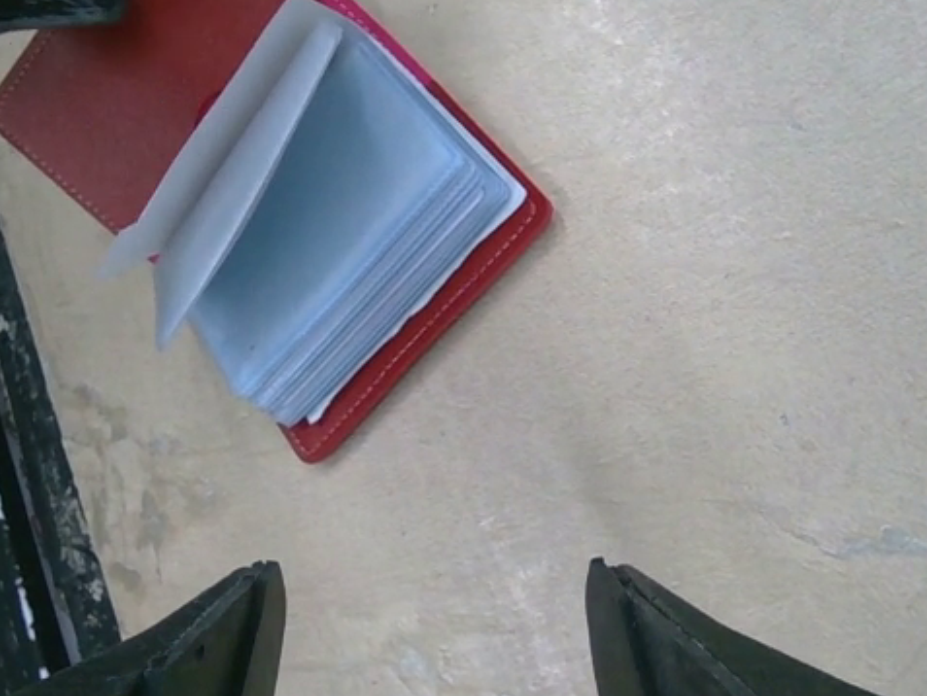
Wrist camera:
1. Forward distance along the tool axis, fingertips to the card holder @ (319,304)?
About 0.095 m.
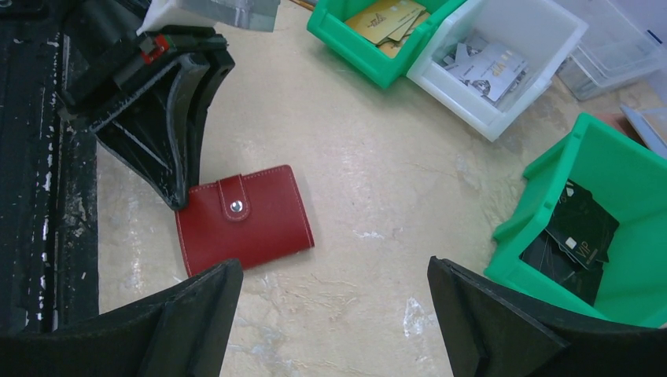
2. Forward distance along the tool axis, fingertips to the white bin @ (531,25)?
About 0.353 m.
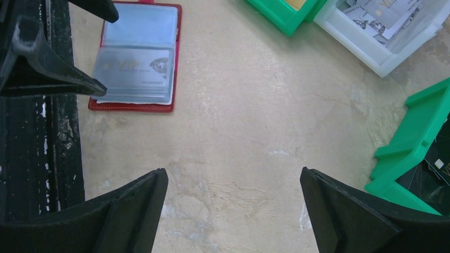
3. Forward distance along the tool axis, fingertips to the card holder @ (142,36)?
About 0.220 m.
